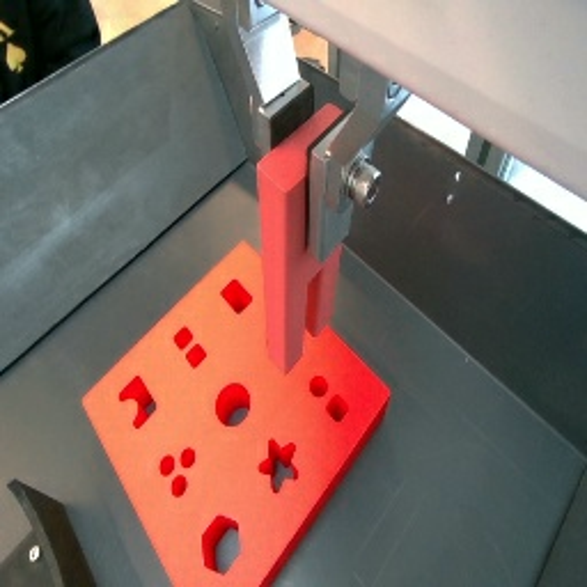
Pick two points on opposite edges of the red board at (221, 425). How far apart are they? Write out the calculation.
Real span ≈ 23.1 cm
Edges: (139, 341), (310, 516)
Apparent span = √((310 - 139)² + (516 - 341)²) = 245 px
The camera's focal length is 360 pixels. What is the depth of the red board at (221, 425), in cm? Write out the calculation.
Distance = focal length · real span / apparent span = 360 · 23.1 / 245 = 33.9 cm
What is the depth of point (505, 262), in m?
0.348
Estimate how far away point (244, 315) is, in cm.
40.4
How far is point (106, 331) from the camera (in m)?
0.467
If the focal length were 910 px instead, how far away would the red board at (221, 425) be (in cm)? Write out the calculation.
Distance = focal length · real span / apparent span = 910 · 23.1 / 245 = 85.8 cm
